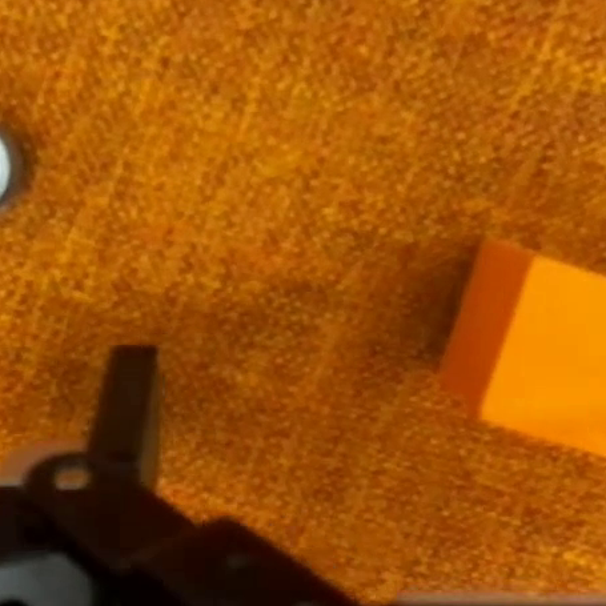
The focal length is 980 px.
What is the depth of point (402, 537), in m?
0.172
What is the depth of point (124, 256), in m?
0.163
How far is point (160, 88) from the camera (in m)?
0.159
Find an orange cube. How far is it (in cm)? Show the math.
Location: (564, 341)
Edges: (532, 436), (588, 272)
Apparent span = √((588 − 532)² + (436 − 272)²) = 173 px
True span ≈ 2.5 cm
Distance from the camera = focal length × true span ÷ apparent span = 980 × 2.5 ÷ 173 = 14.2 cm
